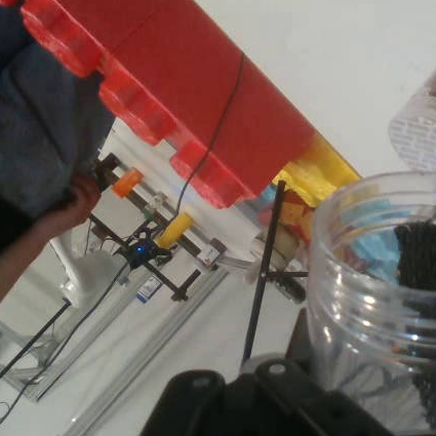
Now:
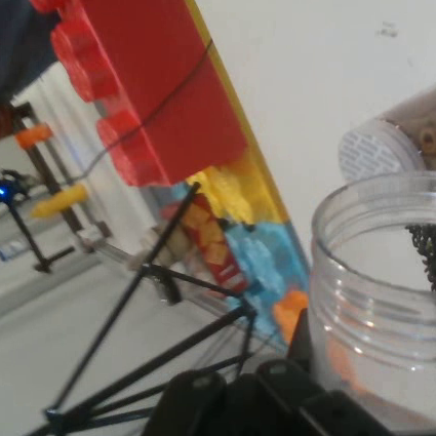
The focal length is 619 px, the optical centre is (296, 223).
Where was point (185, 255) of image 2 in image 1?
[295, 253]
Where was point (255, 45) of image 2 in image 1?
[281, 40]
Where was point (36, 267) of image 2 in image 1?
[173, 297]
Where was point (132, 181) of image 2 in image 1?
[220, 204]
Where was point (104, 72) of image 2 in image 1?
[157, 113]
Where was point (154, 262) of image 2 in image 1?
[269, 269]
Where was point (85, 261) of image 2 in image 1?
[214, 277]
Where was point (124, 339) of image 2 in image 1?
[270, 340]
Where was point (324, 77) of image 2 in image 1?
[358, 50]
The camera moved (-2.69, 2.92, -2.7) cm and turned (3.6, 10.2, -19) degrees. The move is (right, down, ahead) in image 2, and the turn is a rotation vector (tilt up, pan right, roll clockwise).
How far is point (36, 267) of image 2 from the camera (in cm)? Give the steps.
In image 1: (173, 297)
Lens distortion: small
With the camera's turn undone = (173, 297) rotated by (-3.6, -10.2, 19) degrees = (28, 275)
Disparity in x = 28 - 36 = -8 px, too small to triangulate
Depth by eye: about 217.3 cm
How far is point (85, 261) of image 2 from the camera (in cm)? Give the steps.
In image 1: (214, 277)
Lens distortion: small
With the camera's turn undone = (214, 277) rotated by (-3.6, -10.2, 19) degrees = (78, 269)
Disparity in y = 269 - 261 = 8 px, too small to triangulate
Depth by eye: about 263.8 cm
